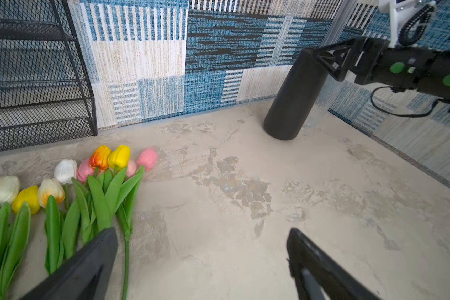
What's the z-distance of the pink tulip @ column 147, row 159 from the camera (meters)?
0.358
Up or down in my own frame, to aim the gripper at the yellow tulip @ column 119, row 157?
down
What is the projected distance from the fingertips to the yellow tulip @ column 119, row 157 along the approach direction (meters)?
0.206
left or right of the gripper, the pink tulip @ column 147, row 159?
left
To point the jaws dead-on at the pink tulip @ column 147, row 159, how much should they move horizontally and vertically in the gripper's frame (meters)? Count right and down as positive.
[-0.102, 0.111]
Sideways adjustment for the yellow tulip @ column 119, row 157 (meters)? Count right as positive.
-0.139
